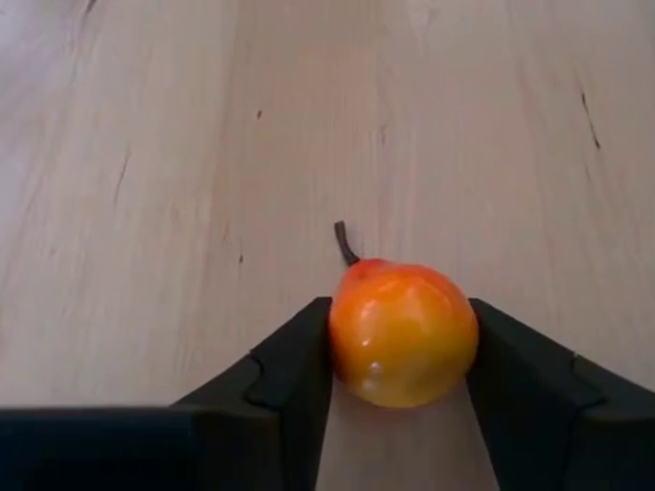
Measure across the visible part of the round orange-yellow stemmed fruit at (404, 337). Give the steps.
Actual size ≈ 3.1 cm
Endpoints: (333, 300), (467, 370)
Size in the image = √((467 − 333)² + (370 − 300)²) = 151 px
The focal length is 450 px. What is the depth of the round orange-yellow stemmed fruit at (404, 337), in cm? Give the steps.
Depth = focal length × actual size / size in the image = 450 × 3.1 / 151 = 9.2 cm
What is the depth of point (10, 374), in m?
0.11
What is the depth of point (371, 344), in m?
0.09
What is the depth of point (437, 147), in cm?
13.2
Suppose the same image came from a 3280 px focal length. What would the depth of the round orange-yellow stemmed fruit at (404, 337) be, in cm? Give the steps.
Depth = focal length × actual size / size in the image = 3280 × 3.1 / 151 = 67.3 cm
